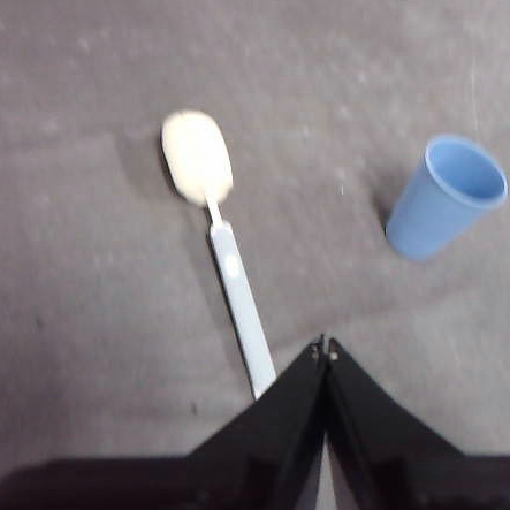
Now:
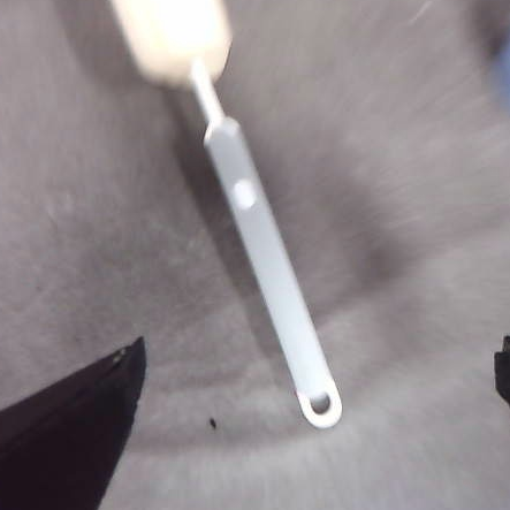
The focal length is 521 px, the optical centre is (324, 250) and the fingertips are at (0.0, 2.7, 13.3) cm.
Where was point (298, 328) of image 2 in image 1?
[259, 347]
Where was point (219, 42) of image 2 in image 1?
[227, 181]
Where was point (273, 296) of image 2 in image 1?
[244, 327]
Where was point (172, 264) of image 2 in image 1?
[176, 306]
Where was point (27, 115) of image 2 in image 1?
[89, 205]
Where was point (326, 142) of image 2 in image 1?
[282, 250]
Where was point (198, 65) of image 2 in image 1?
[210, 193]
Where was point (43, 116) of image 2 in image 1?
[99, 207]
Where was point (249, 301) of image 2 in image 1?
[224, 335]
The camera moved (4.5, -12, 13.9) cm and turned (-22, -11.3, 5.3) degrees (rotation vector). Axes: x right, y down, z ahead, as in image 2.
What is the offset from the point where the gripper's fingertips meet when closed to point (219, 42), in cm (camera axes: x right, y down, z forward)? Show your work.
Match in image 1: (227, 181)
Lens distortion: small
With the camera's turn undone = (227, 181) rotated by (22, 11.3, -5.3) degrees = (309, -36)
Disparity in x = 309 - 219 = 90 px
Pixels from centre = 309 - 324 = -15 px
Depth = (focal length * move right - pixels from centre * move ahead) / disparity = (521 * 4.5 - (-15) * 13.9) / 90 = (2344.5 - (-208.5)) / 90 = 2553 / 90 = 28.4 cm
Right of the camera = (x - centre x) * depth / focal length = (219 - 324) * 28.4 / 521 = -5.7 cm
Down from the camera = (y - centre y) * depth / focal length = (42 - 250) * 28.4 / 521 = -11.3 cm
From the fingertips = (right, down, depth) - fingertips = (-5.7, -11.3, 28.4) - (0.0, 2.7, 13.3) = (-5.7, -14.0, 15.1) cm
Would the fingertips close on that exact spot? no
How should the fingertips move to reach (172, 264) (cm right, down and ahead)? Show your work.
Match in image 1: (176, 306)
Lens distortion: small
With the camera's turn undone = (176, 306) rotated by (22, 11.3, -5.3) degrees = (277, 112)
Disparity in y = 112 - 264 = -152 px
Pixels from centre = 112 - 250 = -138 px
Depth = (focal length * move down - pixels from centre * move ahead) / disparity = (521 * (-12) - (-138) * 13.9) / (-152) = (-6252 - (-1918.2)) / (-152) = -4333.8 / (-152) = 28.5 cm
Right of the camera = (x - centre x) * depth / focal length = (172 - 324) * 28.5 / 521 = -8.3 cm
Down from the camera = (y - centre y) * depth / focal length = (264 - 250) * 28.5 / 521 = 0.8 cm
From the fingertips = (right, down, depth) - fingertips = (-8.3, 0.8, 28.5) - (0.0, 2.7, 13.3) = (-8.3, -1.9, 15.2) cm
Would the fingertips close on that exact spot? no
